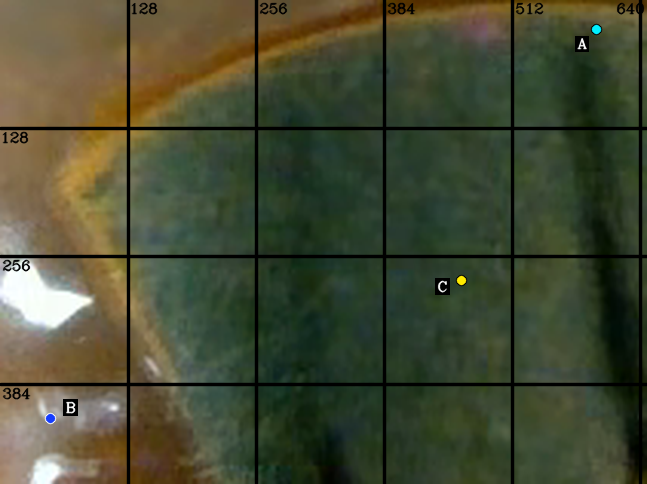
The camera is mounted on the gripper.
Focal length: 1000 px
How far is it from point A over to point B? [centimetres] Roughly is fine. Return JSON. {"result_cm": 6}
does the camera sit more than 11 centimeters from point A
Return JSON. {"result": false}
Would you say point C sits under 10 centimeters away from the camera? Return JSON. {"result": true}
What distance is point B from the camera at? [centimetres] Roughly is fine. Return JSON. {"result_cm": 9}
